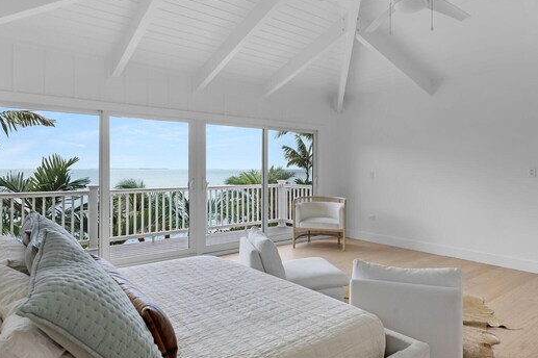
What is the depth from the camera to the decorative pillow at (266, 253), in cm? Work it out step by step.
Opposite edges: (254, 228), (280, 277)
Actual size across the view ≈ 39.8 cm
Size in the image = sqrt((280 - 254)^2 + (277 - 228)^2) = 55 px
Focal length ≈ 350 px
Distance = focal length * actual size / size in the image = 350 * 39.8 / 55 = 253.3 cm
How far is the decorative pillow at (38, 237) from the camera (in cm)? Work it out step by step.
Opposite edges: (25, 263), (77, 239)
Actual size across the view ≈ 25.9 cm
Size in the image = sqrt((77 - 25)^2 + (263 - 239)^2) = 57 px
Distance = focal length * actual size / size in the image = 350 * 25.9 / 57 = 159.0 cm
